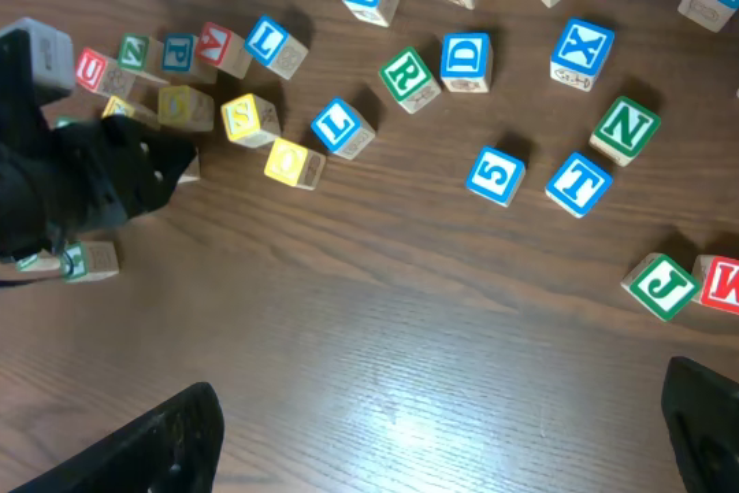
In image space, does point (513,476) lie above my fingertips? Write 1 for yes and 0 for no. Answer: 0
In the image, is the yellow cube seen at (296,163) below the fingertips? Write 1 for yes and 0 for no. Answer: 0
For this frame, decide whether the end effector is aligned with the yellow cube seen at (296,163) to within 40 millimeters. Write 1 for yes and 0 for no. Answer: 0
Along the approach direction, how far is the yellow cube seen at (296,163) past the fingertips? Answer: 254 millimeters
